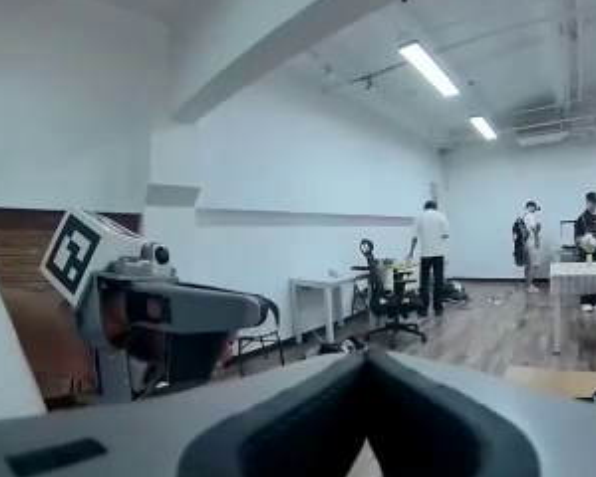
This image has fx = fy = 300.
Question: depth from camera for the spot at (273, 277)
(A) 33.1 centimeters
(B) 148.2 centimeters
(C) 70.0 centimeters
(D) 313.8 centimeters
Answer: (D) 313.8 centimeters

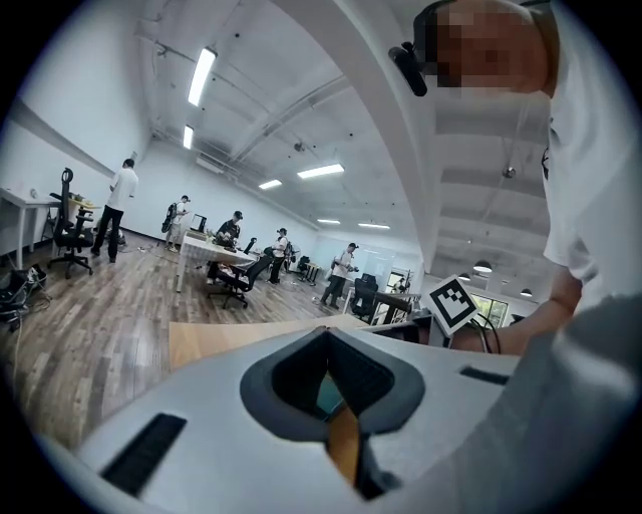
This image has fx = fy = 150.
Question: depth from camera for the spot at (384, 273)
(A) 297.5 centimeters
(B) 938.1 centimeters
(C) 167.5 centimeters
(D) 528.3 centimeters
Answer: (D) 528.3 centimeters

